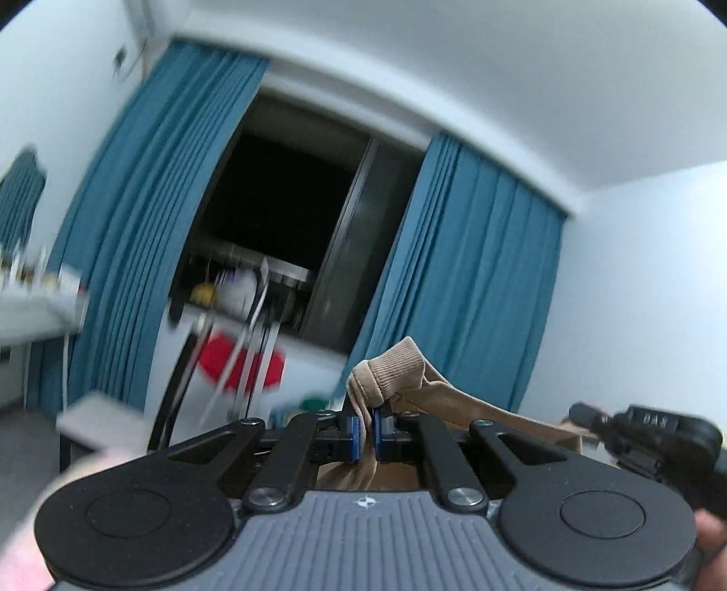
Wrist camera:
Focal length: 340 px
Q1. Range to the curtains @ (x=464, y=273) (m)?
A1. 2.00 meters

Q2. Which has the lower depth value, the spot at (x=484, y=49) or the spot at (x=148, y=412)?
A2. the spot at (x=484, y=49)

Q3. For this image, determine the depth of the spot at (x=609, y=200). Answer in m.
A3. 1.80 meters

Q4. For this image, determine the depth of the spot at (x=412, y=47). Answer in m.
A4. 1.45 meters

